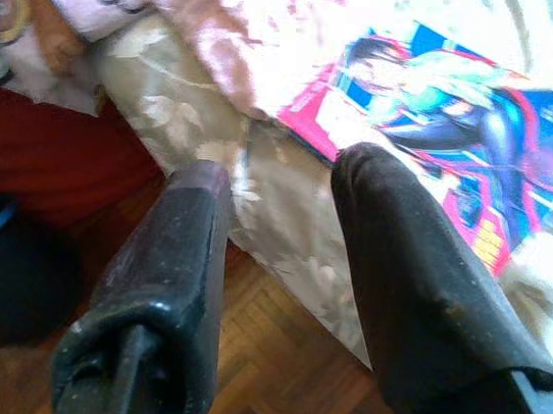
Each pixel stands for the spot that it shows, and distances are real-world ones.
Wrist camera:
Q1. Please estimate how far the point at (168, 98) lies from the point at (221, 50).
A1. 7.6 cm

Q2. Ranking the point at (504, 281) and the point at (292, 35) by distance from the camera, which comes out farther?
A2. The point at (292, 35)

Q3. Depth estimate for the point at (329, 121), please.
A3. 32.5 cm

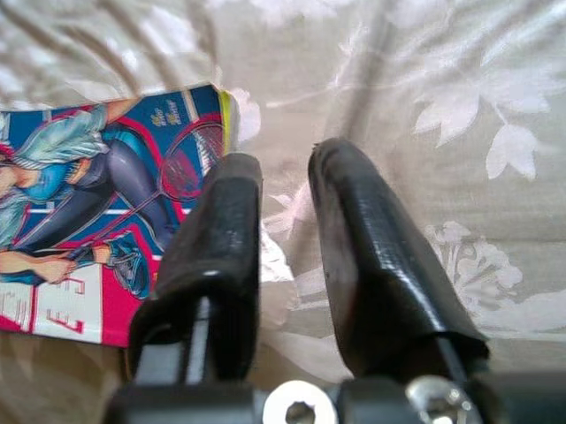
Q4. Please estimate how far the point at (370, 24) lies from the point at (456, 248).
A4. 14.5 cm

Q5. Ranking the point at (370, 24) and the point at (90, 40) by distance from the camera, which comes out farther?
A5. The point at (90, 40)

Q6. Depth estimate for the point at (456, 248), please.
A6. 16.1 cm

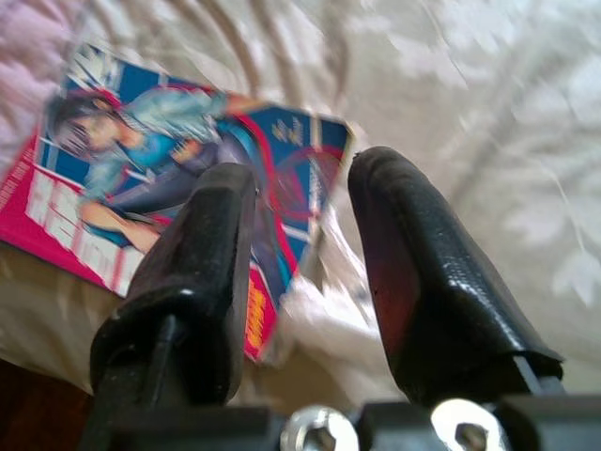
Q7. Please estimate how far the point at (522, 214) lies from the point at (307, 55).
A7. 17.4 cm

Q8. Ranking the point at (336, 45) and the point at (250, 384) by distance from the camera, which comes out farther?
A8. The point at (336, 45)

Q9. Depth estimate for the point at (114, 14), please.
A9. 28.9 cm

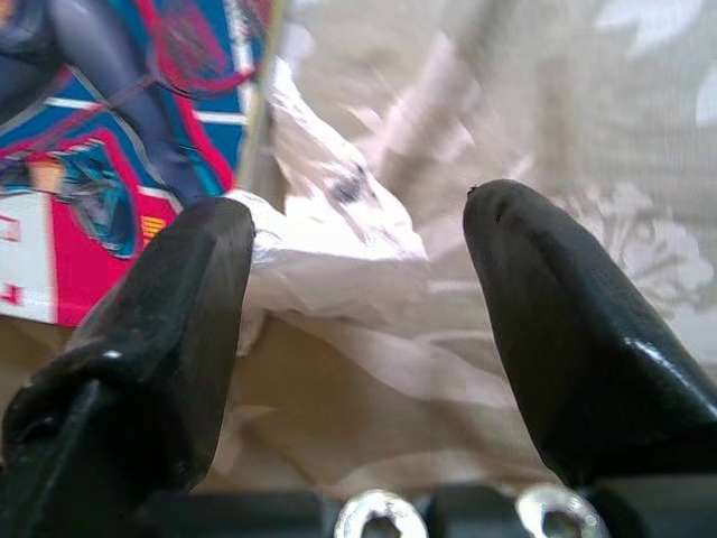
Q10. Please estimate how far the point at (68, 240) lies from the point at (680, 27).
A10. 20.0 cm

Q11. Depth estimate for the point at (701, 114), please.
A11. 13.6 cm

